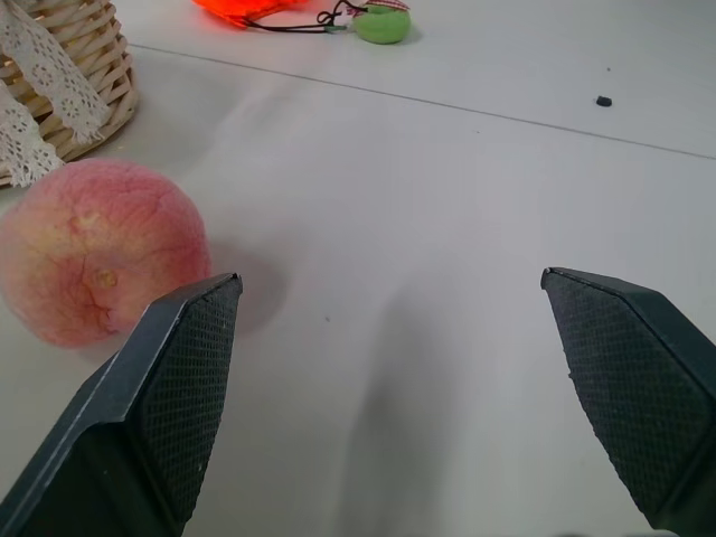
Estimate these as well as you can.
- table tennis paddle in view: no
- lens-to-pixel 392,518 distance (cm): 12.4
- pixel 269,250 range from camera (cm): 19.9
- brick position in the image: not in the image
